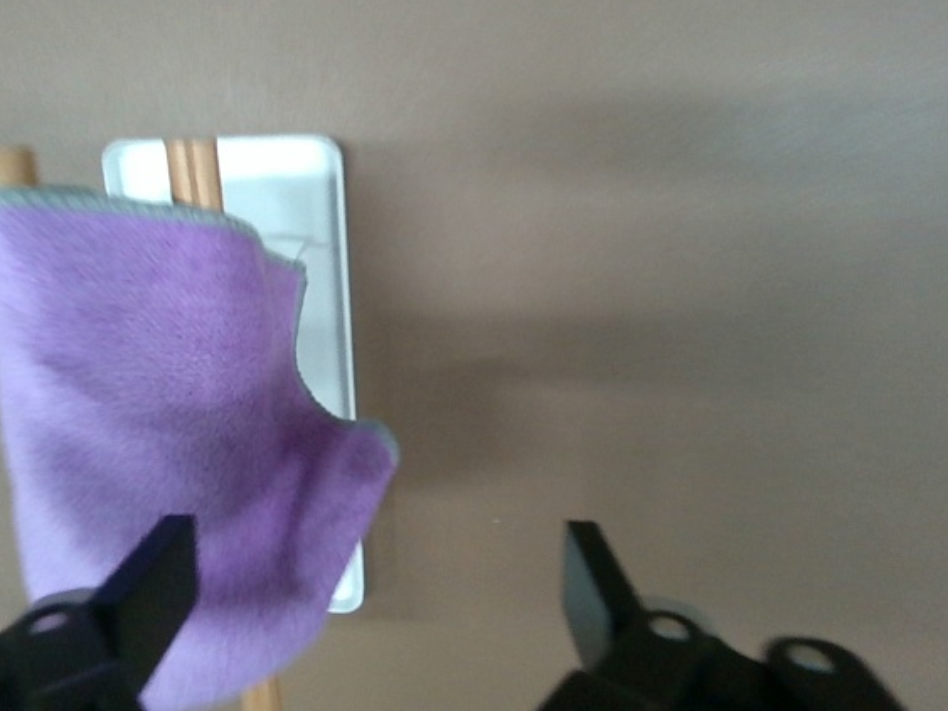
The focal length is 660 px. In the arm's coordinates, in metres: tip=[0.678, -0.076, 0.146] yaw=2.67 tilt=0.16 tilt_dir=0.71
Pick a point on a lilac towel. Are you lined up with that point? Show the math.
Lilac towel: pixel (154, 398)
Where the gripper would land: (404, 449)
Error right in the image ≈ -0.064 m
Error up in the image ≈ 0.037 m
Image right, in the arm's axes = (cos(yaw), sin(yaw)) = (cos(2.67), sin(2.67)) = (-0.891, 0.454)
Image up, in the arm's axes = (-sin(yaw), cos(yaw)) = (-0.454, -0.891)
Move = error right × image right + error up × image up = -0.064 × (-0.891, 0.454) + 0.037 × (-0.454, -0.891) = (0.040, -0.062) m
Target = tip + move = (0.678, -0.076) + (0.040, -0.062) = (0.718, -0.138) m
Length of the move = √(0.040² + (-0.062)²) = 0.074 m
Lined up (within 0.02 m)? 0.074 ≥ 0.02, so no
